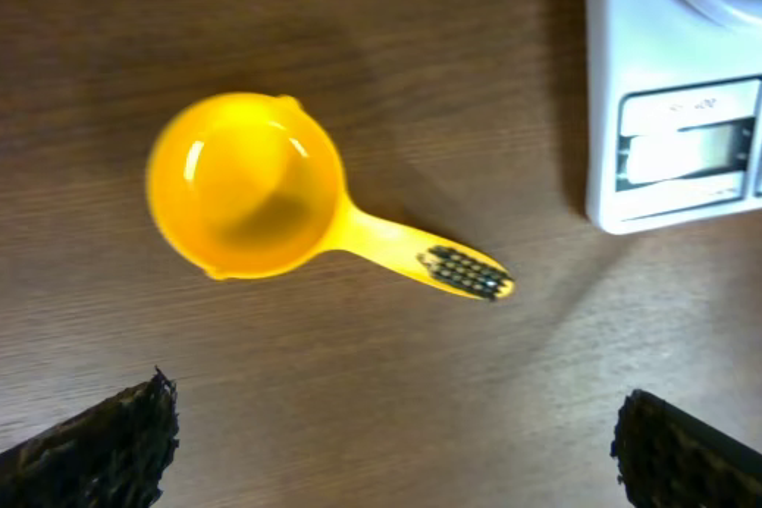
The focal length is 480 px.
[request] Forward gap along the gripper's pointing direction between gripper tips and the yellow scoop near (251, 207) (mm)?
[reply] approximately 112 mm
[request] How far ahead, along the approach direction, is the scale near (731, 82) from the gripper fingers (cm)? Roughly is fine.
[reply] approximately 14 cm
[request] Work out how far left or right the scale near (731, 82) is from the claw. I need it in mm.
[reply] right by 139 mm
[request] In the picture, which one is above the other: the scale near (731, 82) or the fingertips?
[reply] the scale near (731, 82)
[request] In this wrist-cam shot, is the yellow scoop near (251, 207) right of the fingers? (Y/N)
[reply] N
